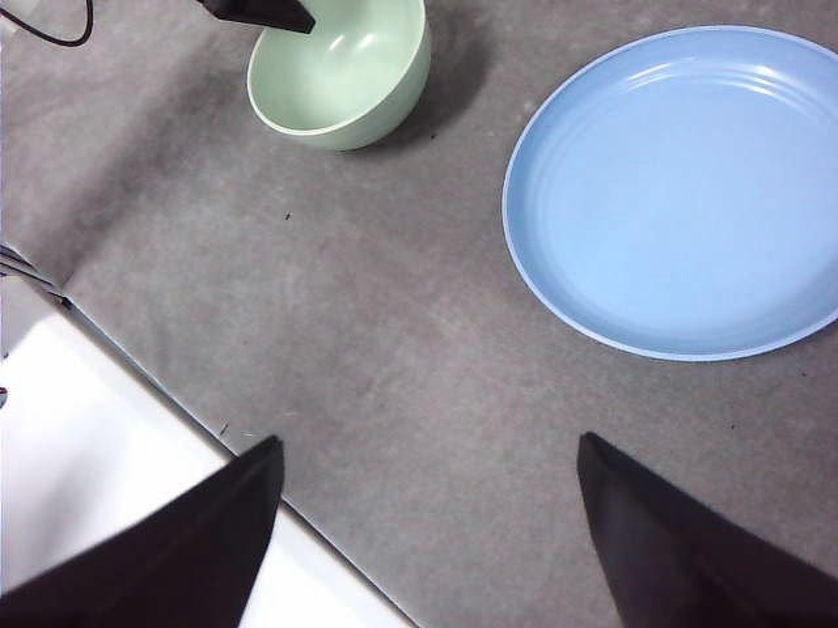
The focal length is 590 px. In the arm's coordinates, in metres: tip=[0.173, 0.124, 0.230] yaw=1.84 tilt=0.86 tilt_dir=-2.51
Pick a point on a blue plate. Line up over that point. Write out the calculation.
Blue plate: pixel (671, 189)
Going straight down, the gripper lands at: (583, 529)
Gap right in the picture ≈ 0.069 m
Gap up in the picture ≈ 0.184 m
Picture right, in the arm's axes = (cos(yaw), sin(yaw)) = (cos(1.84), sin(1.84)) = (-0.266, 0.964)
Picture up, in the arm's axes = (-sin(yaw), cos(yaw)) = (-0.964, -0.266)
Move = gap right · picture right + gap up · picture up = 0.069 · (-0.266, 0.964) + 0.184 · (-0.964, -0.266) = (-0.196, 0.018) m
Goal = tip + move = (0.173, 0.124) + (-0.196, 0.018) = (-0.023, 0.142) m
Length of the move = √((-0.196)² + 0.018²) = 0.197 m
Lined up to begin with (within 0.02 m)? 0.197 ≥ 0.02, so no
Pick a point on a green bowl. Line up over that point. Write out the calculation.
Green bowl: pixel (335, 85)
Going straight down, the gripper lands at: (583, 529)
Gap right in the picture ≈ -0.154 m
Gap up in the picture ≈ 0.328 m
Picture right, in the arm's axes = (cos(yaw), sin(yaw)) = (cos(1.84), sin(1.84)) = (-0.266, 0.964)
Picture up, in the arm's axes = (-sin(yaw), cos(yaw)) = (-0.964, -0.266)
Move = gap right · picture right + gap up · picture up = -0.154 · (-0.266, 0.964) + 0.328 · (-0.964, -0.266) = (-0.275, -0.236) m
Goal = tip + move = (0.173, 0.124) + (-0.275, -0.236) = (-0.102, -0.112) m
Length of the move = √((-0.275)² + (-0.236)²) = 0.362 m
Lined up to begin with (within 0.02 m)? 0.362 ≥ 0.02, so no
